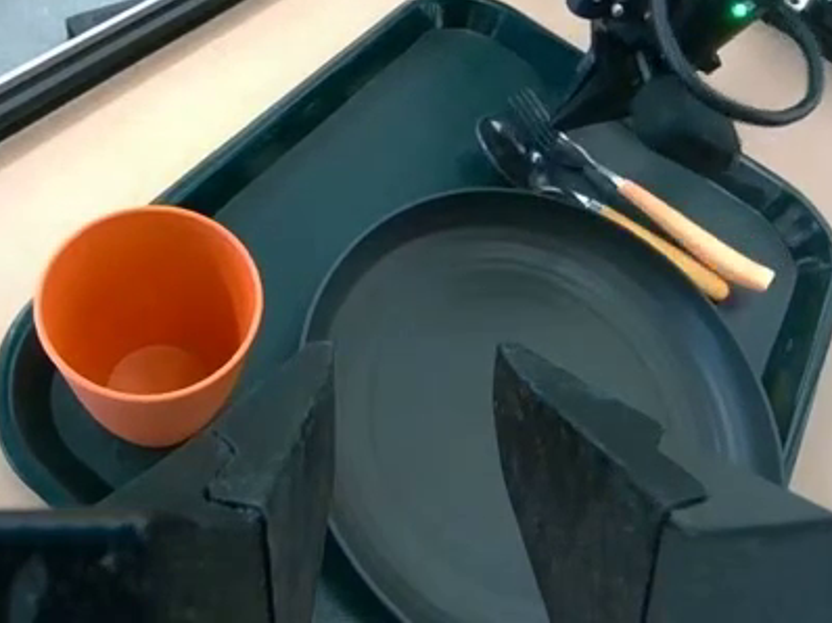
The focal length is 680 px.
**Question:** How far across, left or right, is the cup from the jaws? Answer in a sentence.
**Answer:** The off-center distance of the cup from the gripper centerline is 114 mm to the left.

**Question:** Along the line the hand is pointing, how far ahead of the fingertips does the cup lie? Answer in a sentence.
**Answer:** Along the gripper's pointing direction, the cup lies ahead of the fingertips by 208 mm.

